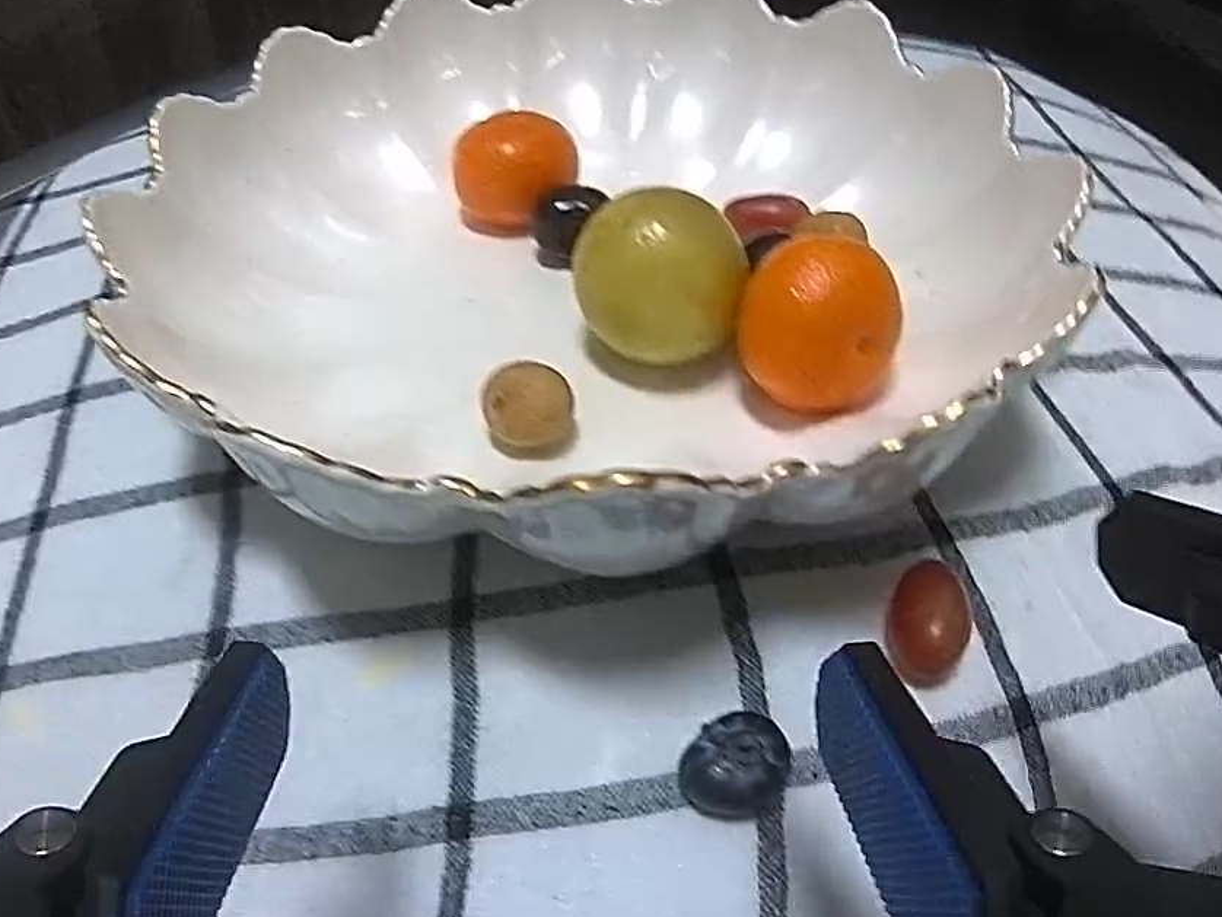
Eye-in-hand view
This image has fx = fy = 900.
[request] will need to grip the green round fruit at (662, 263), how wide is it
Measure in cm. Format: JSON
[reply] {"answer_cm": 4.6}
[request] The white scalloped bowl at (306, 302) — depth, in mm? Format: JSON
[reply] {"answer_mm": 278}
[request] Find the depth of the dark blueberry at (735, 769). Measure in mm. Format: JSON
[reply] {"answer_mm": 158}
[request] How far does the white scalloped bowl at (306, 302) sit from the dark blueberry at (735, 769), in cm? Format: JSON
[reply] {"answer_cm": 19.5}
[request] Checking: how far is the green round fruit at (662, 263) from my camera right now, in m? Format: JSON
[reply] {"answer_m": 0.219}
